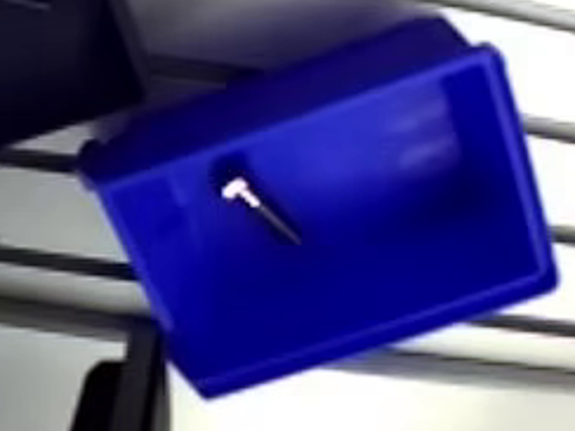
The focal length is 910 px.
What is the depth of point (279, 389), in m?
0.44
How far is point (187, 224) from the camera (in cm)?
40.8
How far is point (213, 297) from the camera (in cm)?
40.8
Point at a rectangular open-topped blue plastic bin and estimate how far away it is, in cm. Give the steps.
Position in the image: (371, 135)
Endpoints: (277, 72), (373, 347)
Apparent span = √((373 - 277)² + (347 - 72)²) = 291 px
Actual span ≈ 11.6 cm
Depth = focal length × actual span / apparent span = 910 × 11.6 / 291 = 36.3 cm
